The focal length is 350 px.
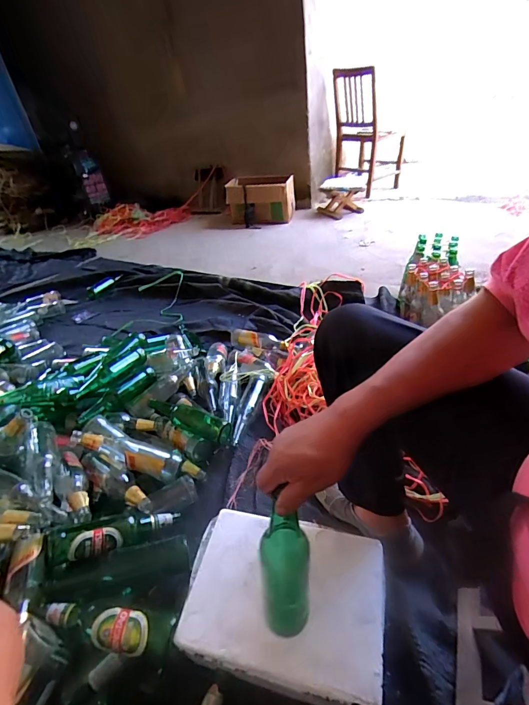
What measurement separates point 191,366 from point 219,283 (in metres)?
0.66

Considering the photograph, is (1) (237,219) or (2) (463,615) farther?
(1) (237,219)

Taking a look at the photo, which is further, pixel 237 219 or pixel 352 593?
pixel 237 219

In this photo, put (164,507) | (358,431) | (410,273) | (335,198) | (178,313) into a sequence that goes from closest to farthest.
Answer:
1. (358,431)
2. (164,507)
3. (410,273)
4. (178,313)
5. (335,198)

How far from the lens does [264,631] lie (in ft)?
1.80

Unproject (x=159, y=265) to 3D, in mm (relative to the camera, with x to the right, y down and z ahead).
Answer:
(-605, -499, 2033)

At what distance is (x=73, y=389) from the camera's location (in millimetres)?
981

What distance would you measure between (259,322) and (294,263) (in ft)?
2.27

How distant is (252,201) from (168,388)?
166.4cm

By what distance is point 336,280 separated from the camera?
4.753 feet

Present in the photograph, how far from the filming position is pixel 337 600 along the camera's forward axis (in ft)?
1.88

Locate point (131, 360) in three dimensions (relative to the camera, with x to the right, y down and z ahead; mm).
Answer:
(-415, 26, 1101)

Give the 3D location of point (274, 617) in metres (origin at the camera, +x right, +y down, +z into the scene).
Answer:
(0.013, 0.345, 0.460)

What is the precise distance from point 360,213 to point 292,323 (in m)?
1.34

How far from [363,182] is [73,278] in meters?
1.99

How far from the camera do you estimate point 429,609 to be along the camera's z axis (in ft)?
2.07

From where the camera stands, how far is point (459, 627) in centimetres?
59.9

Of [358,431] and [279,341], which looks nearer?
[358,431]

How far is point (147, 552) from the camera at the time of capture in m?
0.71

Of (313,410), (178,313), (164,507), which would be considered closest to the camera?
(164,507)

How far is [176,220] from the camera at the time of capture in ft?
8.60

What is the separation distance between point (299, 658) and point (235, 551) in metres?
0.19

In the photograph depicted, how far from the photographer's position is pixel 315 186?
2.45 metres
